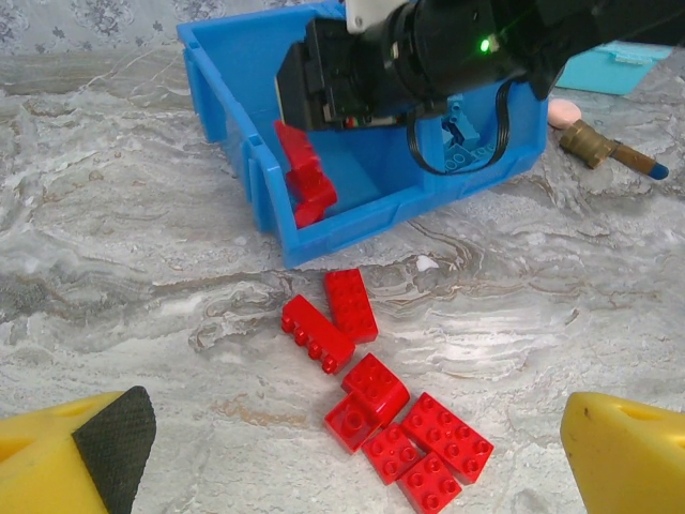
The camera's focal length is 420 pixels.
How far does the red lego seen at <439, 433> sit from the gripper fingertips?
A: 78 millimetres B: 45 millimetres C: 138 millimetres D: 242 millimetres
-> D
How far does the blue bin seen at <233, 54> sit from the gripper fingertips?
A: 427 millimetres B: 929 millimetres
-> A
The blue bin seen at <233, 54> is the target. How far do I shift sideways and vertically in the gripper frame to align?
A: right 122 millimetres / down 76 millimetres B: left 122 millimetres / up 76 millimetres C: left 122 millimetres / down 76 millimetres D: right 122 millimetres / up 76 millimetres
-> B
